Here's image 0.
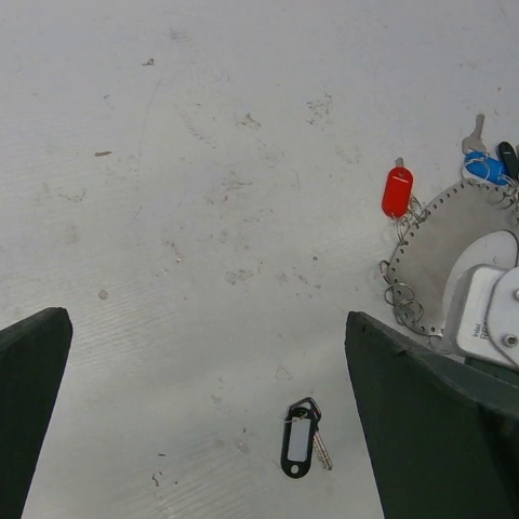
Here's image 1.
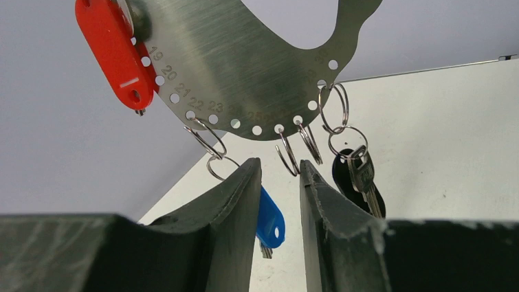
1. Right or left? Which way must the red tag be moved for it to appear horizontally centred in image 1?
right
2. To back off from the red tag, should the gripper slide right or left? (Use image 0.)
left
